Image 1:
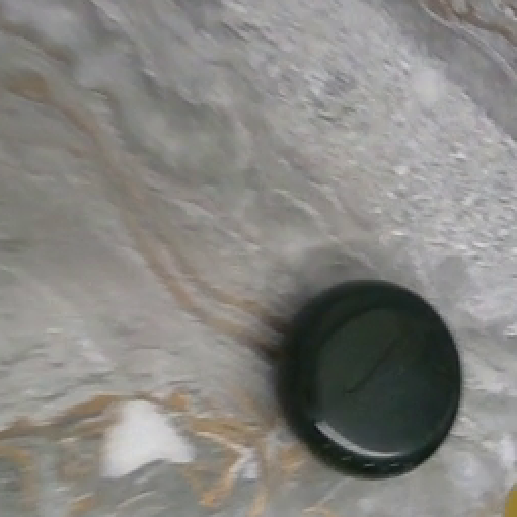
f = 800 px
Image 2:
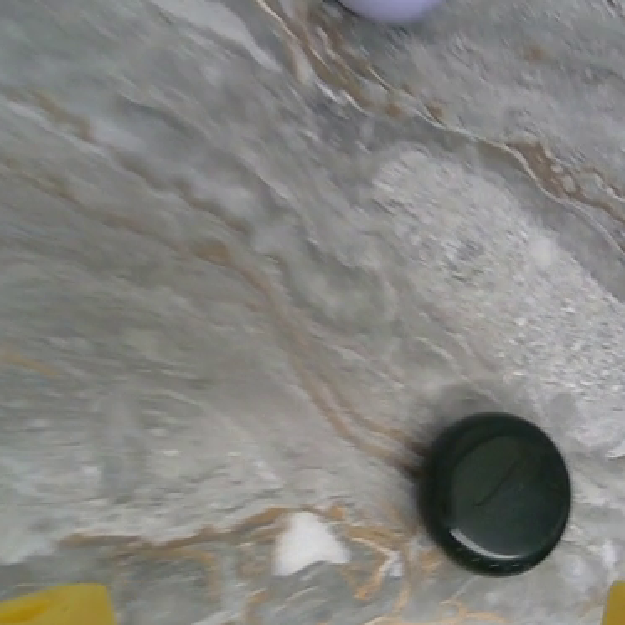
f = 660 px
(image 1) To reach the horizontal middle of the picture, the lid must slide left.
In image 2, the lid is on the right.
